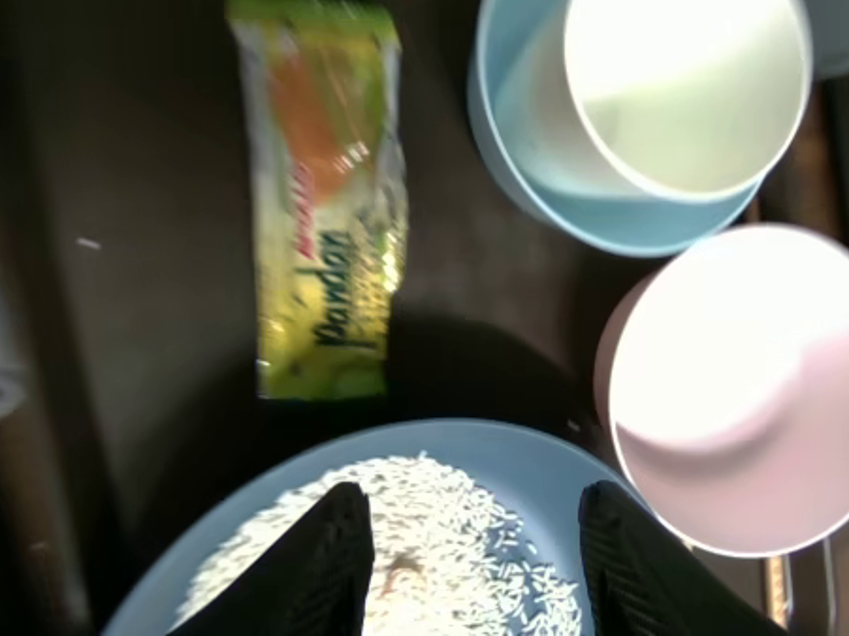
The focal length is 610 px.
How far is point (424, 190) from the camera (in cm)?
23.2
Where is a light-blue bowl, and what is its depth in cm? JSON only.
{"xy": [526, 15], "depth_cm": 19.8}
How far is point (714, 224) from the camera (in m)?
0.213
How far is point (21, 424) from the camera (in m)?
0.190
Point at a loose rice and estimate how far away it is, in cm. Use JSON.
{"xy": [426, 522], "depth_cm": 22.9}
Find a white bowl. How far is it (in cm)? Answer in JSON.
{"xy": [757, 392], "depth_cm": 27.0}
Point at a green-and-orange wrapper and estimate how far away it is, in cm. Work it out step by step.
Pixel: (324, 196)
Edges: (253, 196), (403, 183)
Span in the image = √((403 − 253)² + (196 − 183)²) = 151 px
Physical span ≈ 5.0 cm
Depth = focal length × physical span ÷ span in the image = 610 × 5.0 ÷ 151 = 20.2 cm
